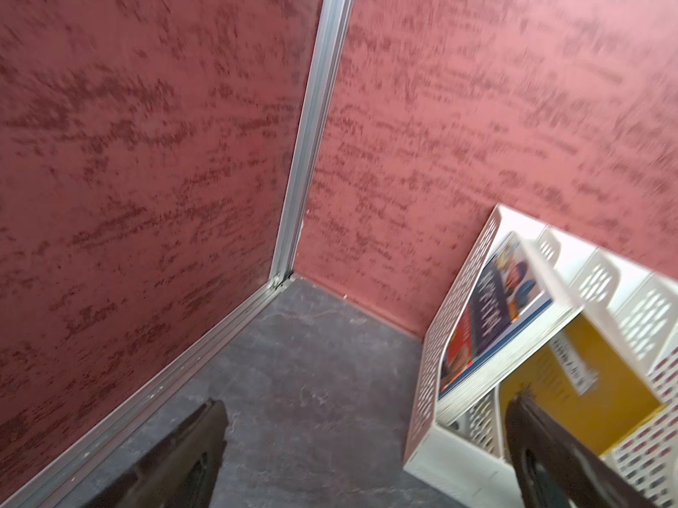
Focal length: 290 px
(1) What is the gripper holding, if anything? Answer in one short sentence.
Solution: The gripper doesn't appear to be holding anything.
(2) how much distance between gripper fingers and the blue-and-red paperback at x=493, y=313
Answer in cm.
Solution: The gap is 32.9 centimetres.
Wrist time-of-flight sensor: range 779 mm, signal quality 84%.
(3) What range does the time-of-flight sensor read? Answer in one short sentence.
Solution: The time-of-flight sensor reads a range of 779 mm.
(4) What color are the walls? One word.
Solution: Red
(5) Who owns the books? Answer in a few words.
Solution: Can't tell from the photo.
